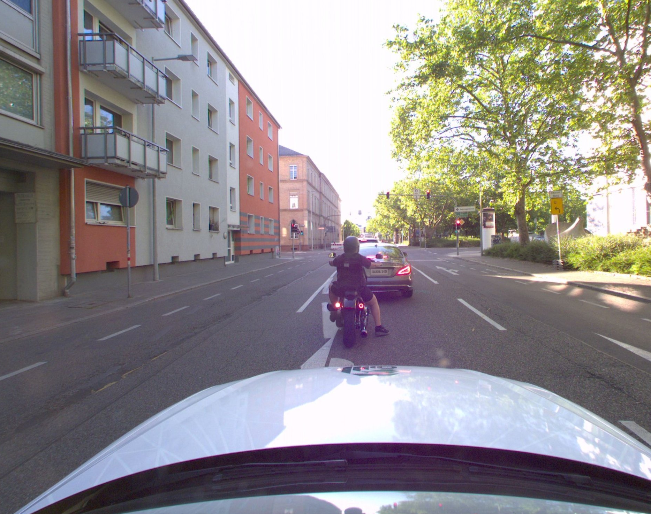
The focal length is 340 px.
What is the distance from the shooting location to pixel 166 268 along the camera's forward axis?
15435 millimetres

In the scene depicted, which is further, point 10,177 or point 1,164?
point 10,177

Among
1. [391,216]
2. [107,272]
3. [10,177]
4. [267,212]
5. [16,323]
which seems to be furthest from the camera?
[391,216]

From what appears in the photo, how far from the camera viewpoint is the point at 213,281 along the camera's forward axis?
1436 centimetres

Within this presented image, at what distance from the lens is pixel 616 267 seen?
10861 mm

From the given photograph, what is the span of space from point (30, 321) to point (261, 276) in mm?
8616

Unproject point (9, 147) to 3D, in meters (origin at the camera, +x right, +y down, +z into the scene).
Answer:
(-6.77, -2.38, 8.09)

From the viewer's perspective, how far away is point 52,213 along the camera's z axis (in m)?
10.2

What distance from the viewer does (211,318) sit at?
296 inches

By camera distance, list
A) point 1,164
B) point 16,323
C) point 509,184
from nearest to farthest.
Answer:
point 16,323, point 1,164, point 509,184

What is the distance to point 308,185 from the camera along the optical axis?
4993cm

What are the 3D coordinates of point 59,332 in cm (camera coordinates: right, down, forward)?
(-493, 137, 710)

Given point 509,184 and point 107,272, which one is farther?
point 509,184

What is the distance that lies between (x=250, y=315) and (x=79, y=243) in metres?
6.79

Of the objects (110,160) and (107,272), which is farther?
(107,272)

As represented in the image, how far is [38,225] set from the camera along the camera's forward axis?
9.85 metres

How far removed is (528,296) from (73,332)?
10.0m

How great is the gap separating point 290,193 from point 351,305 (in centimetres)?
4599

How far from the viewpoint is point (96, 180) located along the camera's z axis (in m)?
11.4

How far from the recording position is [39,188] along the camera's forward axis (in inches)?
387

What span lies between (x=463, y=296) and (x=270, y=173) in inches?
947

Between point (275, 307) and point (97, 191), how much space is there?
25.9 feet

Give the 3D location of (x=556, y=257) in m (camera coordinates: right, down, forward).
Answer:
(10.75, 0.02, 14.53)
